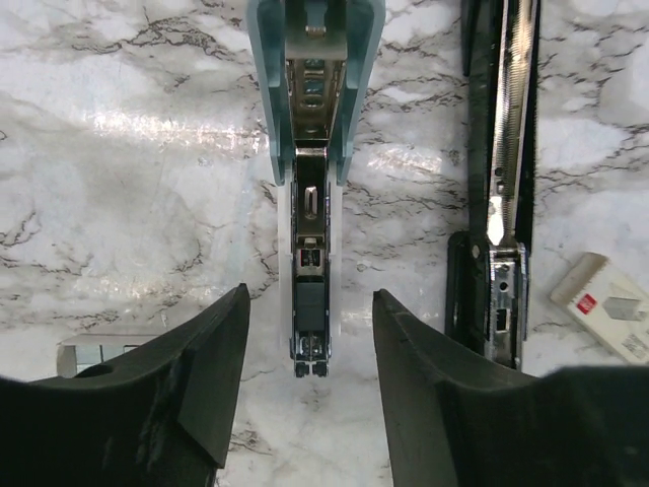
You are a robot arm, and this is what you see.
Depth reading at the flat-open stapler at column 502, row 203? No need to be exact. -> 7 inches
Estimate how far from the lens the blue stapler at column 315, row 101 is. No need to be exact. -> 4 inches
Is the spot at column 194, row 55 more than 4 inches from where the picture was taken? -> yes
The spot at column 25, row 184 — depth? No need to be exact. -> 7 inches
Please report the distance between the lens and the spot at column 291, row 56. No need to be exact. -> 3 inches
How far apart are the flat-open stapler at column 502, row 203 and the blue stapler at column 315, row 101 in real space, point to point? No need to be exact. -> 4 inches
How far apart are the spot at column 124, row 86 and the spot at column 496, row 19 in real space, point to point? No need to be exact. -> 6 inches
